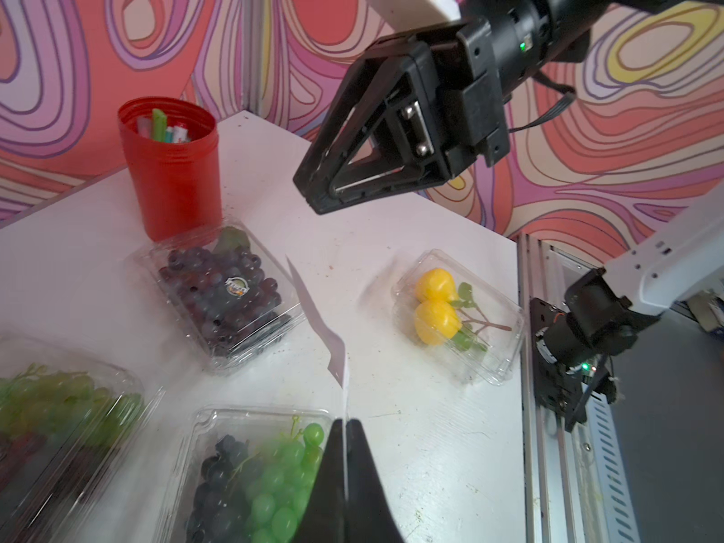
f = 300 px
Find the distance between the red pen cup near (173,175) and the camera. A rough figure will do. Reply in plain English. 346 mm, roughly.
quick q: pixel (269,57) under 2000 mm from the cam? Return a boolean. True
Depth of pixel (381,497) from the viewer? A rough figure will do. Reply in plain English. Looks like 67 mm.
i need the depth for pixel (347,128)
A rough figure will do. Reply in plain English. That's 164 mm.
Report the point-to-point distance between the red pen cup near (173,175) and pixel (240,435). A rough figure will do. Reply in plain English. 281 mm
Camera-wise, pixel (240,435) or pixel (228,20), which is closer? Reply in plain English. Pixel (240,435) sits closer.
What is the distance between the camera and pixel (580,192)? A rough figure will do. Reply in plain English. 655 mm.
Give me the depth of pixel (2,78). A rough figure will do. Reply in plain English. It's roughly 335 mm from the lens.
